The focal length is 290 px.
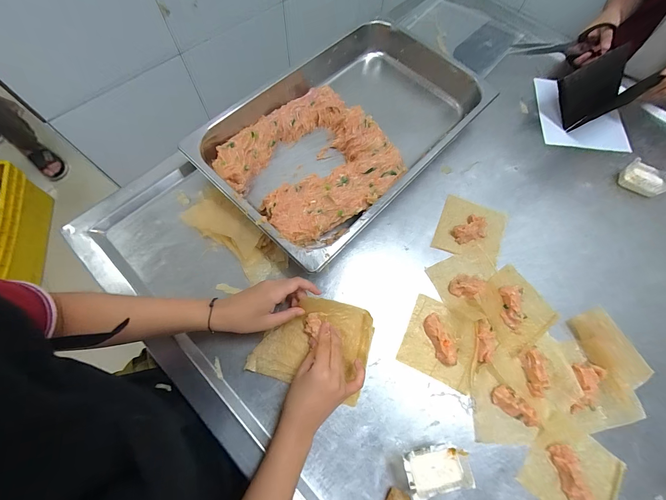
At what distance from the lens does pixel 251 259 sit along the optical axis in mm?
481

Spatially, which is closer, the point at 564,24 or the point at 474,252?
the point at 474,252

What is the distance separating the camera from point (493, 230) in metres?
0.527

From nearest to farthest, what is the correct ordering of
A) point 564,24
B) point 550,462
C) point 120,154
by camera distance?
point 550,462, point 120,154, point 564,24

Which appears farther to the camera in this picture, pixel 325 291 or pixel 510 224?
pixel 510 224

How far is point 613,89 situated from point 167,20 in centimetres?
115.1

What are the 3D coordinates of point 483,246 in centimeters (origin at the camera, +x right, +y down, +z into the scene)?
(26.8, -0.6, 51.5)

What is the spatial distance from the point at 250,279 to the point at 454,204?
39.5 centimetres

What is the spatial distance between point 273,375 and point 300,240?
0.208 meters

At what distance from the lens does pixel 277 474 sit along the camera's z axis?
1.085ft

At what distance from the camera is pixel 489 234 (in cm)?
52.4

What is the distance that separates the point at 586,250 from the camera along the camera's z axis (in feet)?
1.695

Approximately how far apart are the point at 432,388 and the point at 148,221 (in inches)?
21.23

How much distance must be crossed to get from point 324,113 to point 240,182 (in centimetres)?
22.3

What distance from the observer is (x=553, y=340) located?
45.1 cm

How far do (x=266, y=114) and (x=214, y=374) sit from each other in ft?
1.535

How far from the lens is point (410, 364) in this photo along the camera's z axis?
0.438 m

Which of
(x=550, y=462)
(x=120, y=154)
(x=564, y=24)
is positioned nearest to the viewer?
(x=550, y=462)

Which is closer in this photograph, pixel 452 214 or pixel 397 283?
pixel 397 283

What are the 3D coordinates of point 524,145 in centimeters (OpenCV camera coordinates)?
(39.5, -21.5, 59.7)

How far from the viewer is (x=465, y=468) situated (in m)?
0.374

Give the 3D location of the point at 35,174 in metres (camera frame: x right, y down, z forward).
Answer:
(-1.628, -0.411, 1.586)

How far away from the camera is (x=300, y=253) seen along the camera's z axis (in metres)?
0.428
